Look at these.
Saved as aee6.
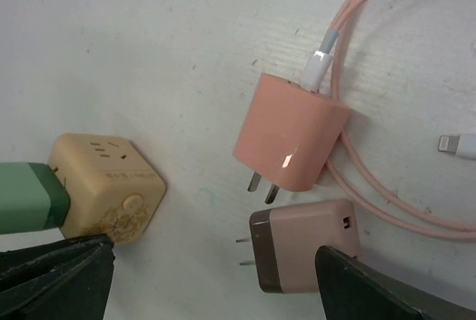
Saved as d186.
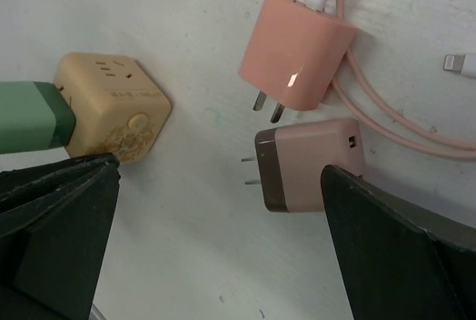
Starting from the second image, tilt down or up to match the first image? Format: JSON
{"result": "up"}
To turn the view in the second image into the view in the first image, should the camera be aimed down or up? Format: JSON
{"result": "up"}
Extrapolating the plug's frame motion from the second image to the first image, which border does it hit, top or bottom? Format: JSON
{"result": "bottom"}
